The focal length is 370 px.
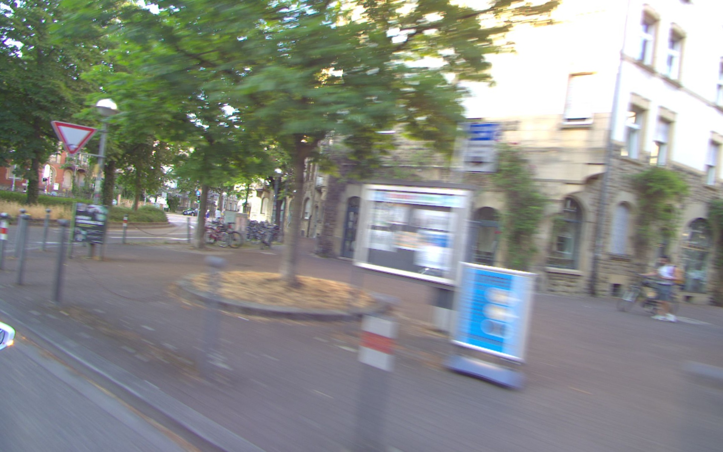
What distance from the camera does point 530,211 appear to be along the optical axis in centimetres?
1225

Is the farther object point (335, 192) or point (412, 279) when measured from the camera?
point (335, 192)

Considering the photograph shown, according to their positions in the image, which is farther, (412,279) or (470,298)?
(412,279)

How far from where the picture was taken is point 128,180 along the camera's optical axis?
30254mm

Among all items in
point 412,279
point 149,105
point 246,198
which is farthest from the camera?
point 246,198

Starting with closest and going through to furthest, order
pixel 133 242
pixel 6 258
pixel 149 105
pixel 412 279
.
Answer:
pixel 412 279
pixel 149 105
pixel 6 258
pixel 133 242

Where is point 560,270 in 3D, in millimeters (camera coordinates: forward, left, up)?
(13118, -6974, -1157)

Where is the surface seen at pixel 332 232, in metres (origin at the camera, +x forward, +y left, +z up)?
(16.55, 1.36, 0.15)

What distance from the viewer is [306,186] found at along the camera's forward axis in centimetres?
715

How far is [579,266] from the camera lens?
13.8m

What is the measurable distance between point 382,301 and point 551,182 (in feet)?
27.1

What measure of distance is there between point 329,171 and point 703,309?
17.4 metres

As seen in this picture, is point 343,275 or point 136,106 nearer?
point 136,106

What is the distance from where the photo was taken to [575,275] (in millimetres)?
13472

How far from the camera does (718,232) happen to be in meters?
18.0

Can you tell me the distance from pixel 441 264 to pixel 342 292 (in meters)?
3.62

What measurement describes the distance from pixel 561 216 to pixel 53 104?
23.1 meters

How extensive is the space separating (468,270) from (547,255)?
10.1 m

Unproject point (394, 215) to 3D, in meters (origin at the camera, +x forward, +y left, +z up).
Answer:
(4.75, -0.40, 0.26)

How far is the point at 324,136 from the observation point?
4.28 meters

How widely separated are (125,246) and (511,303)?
12.0m

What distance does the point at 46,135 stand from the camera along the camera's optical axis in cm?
2175

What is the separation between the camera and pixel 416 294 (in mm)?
9456
